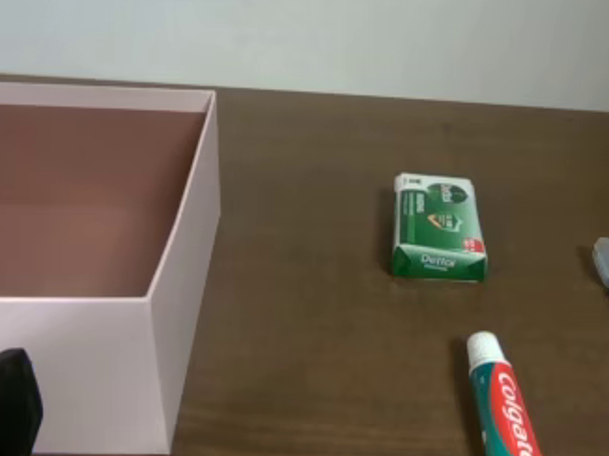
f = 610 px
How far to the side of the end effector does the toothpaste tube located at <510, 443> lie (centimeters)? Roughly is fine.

right: 8 centimeters

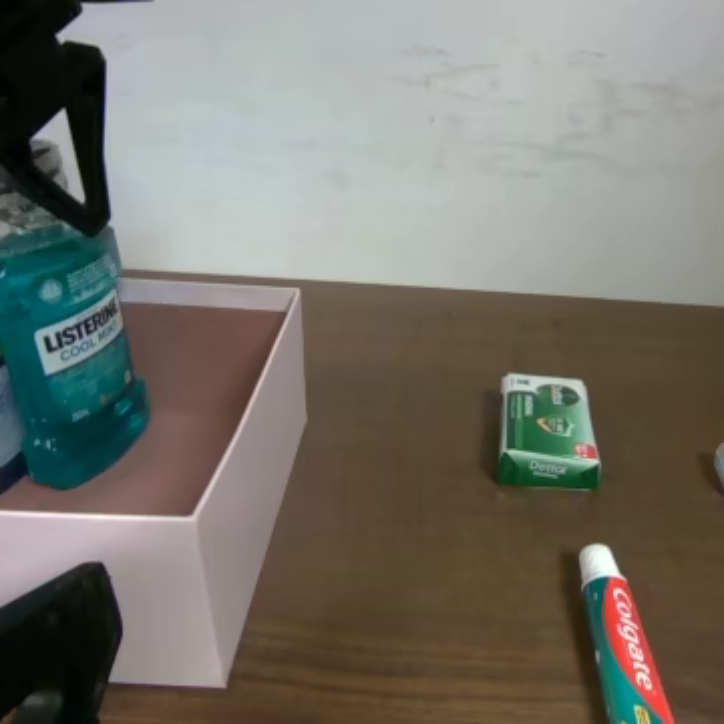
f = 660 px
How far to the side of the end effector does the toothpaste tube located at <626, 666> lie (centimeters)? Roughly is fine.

right: 8 centimeters

